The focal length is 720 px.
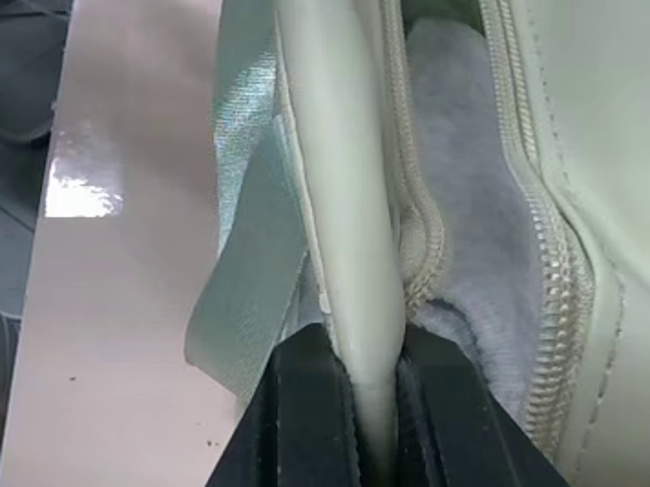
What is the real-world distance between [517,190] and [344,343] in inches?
2.00

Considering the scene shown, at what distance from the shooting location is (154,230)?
0.894 feet

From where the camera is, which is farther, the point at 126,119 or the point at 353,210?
the point at 126,119

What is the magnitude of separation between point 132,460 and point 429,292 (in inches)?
5.83

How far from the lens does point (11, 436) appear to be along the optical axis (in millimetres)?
216

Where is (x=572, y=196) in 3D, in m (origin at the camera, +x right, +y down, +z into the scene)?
(0.037, -0.007, 0.111)

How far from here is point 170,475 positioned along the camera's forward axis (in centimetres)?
21.7

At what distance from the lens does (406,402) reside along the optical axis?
3.00 inches

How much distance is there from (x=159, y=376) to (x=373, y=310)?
0.169m

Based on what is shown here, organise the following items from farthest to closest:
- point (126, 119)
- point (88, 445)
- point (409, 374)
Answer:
point (126, 119)
point (88, 445)
point (409, 374)

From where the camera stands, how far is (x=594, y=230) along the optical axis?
10.4cm

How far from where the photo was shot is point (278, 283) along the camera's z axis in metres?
0.130

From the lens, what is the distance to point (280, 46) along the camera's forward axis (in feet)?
0.341

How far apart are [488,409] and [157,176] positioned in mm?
236

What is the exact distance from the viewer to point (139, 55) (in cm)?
33.4

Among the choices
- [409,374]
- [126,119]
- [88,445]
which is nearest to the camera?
[409,374]

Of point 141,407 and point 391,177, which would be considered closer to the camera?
point 391,177

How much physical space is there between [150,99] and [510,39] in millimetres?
222

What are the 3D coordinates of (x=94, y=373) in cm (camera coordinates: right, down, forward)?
(-7.6, 4.3, 23.3)

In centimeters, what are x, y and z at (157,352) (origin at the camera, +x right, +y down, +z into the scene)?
(-5.6, 3.7, 24.1)

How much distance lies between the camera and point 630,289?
0.096 metres

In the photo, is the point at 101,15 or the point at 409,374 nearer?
the point at 409,374

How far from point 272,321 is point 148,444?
0.108 meters
